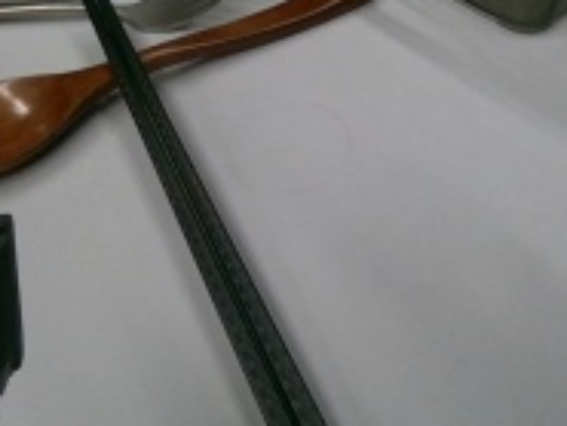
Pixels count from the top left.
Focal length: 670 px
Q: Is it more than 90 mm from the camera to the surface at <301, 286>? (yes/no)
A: Yes
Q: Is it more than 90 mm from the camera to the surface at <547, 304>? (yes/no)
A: Yes
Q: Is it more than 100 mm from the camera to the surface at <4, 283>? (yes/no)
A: No
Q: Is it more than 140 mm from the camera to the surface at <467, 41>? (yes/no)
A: Yes
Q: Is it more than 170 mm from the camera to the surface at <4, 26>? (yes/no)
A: Yes
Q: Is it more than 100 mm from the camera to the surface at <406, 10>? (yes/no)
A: Yes
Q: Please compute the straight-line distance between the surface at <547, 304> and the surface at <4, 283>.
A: 129 mm
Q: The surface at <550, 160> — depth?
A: 192 mm
